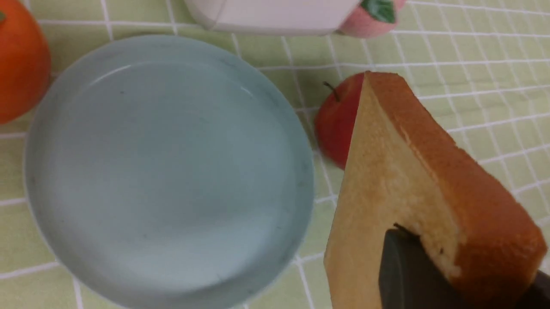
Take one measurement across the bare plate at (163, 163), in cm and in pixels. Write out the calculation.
True size ~ 18.8 cm
Edges: (24, 172), (313, 172)
Size in pixels = 313 - 24 = 289 px
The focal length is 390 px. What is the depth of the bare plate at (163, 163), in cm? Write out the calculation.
Depth = focal length * true size / size in pixels = 390 * 18.8 / 289 = 25.4 cm
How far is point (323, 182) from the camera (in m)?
0.314
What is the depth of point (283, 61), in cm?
33.2
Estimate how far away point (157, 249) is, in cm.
23.8
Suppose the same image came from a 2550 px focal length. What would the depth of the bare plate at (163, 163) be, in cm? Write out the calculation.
Depth = focal length * true size / size in pixels = 2550 * 18.8 / 289 = 165.9 cm
